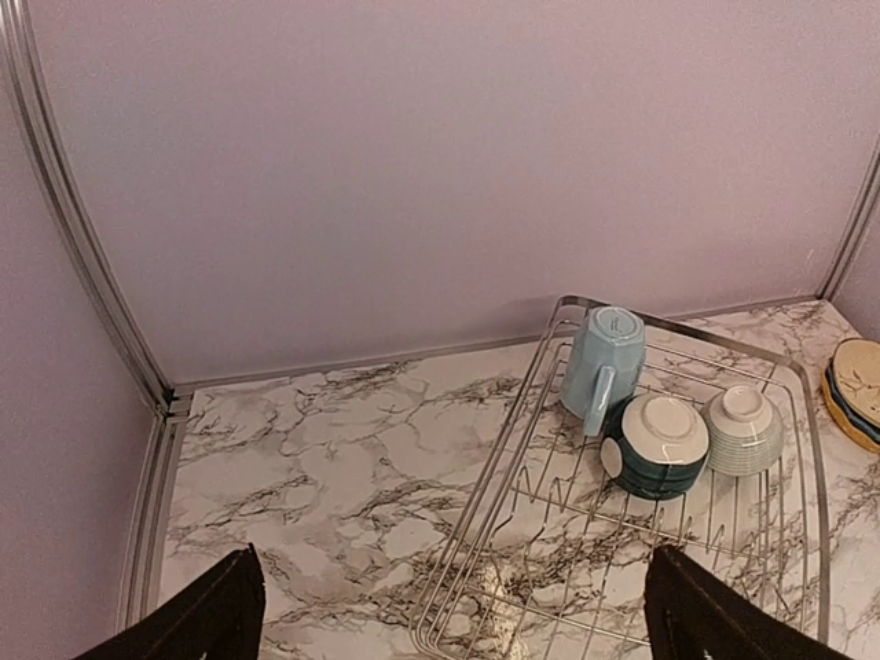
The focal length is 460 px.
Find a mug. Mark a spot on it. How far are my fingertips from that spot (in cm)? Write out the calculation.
Where the fingertips would meet: at (453, 580), depth ≈ 9.3 cm
Mug: at (602, 360), depth ≈ 43.1 cm
Ahead = object depth - fingertip depth = 43.1 - 9.3 = 33.8 cm
Right of the fingertips ≈ 14.8 cm
Down from the fingertips ≈ -3.2 cm
Straight-line distance = √(ahead² + right² + down²) = √(33.8² + 14.8² + (-3.2)²) = 37.0 cm
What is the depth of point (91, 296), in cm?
43.8
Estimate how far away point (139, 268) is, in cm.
46.6
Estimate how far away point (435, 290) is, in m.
0.573
